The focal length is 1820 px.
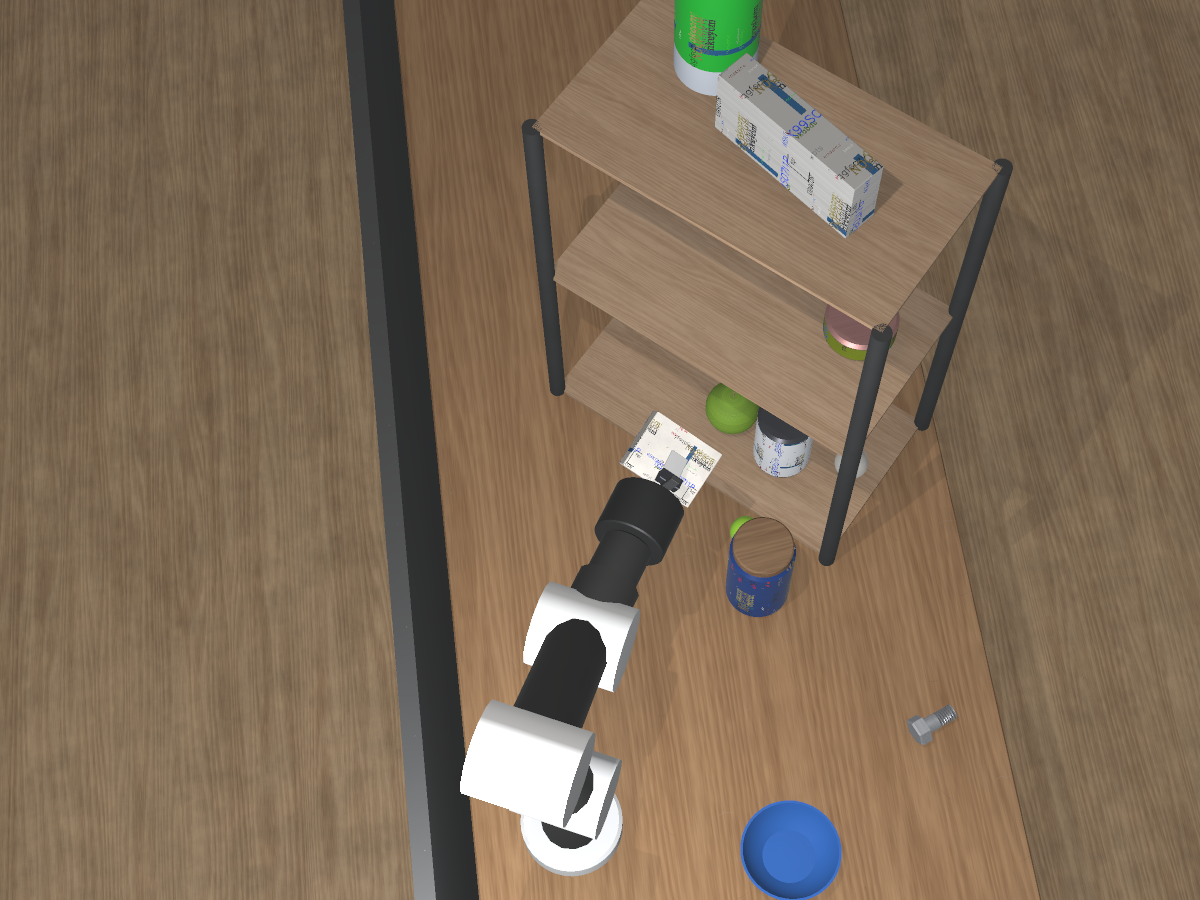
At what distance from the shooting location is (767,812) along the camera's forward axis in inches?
84.70

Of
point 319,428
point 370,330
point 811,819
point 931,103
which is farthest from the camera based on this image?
point 931,103

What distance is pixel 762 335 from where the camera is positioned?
6.912 feet

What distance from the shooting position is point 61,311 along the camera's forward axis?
330.4 centimetres

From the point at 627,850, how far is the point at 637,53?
3.042ft

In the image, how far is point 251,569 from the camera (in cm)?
308.5

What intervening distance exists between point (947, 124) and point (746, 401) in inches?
51.56

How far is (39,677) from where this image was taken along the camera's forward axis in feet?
9.887

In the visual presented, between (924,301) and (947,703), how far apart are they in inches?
19.61

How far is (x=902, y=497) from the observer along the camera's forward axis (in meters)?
2.347

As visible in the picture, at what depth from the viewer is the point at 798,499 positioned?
234.3 centimetres

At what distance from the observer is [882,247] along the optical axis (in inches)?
71.16

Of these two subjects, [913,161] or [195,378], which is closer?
[913,161]

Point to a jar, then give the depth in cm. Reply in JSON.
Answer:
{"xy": [760, 567], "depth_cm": 215.1}

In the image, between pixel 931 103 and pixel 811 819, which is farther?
pixel 931 103

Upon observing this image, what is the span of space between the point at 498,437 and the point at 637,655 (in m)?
0.351

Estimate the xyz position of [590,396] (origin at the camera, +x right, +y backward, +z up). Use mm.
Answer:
(-13, -2412, 71)

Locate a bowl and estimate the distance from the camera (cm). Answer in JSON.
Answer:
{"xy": [790, 850], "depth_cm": 215.6}

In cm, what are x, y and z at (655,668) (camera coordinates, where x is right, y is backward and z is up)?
(6.9, -225.9, -27.1)
